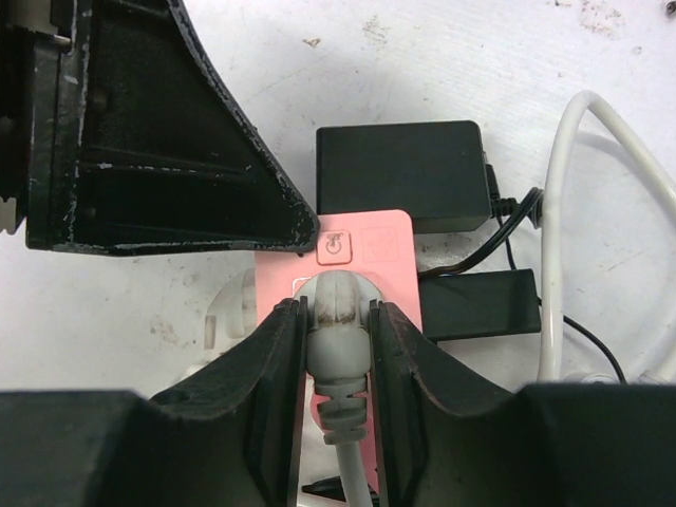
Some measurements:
Q1. Please report the distance between the lens and the surface at column 401, row 365. Report lengths in metres.
A1. 0.088

Q2. the depth at the surface at column 358, row 425? Report lengths in metres.
A2. 0.132

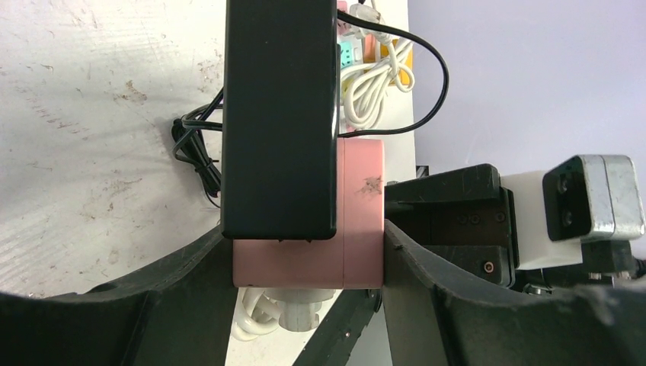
Q3. Please report the distance between the lens and the surface at column 270, row 171. Report lengths in metres.
A3. 0.088

Q4. the depth at the surface at column 450, row 152? Report lengths in metres.
A4. 0.797

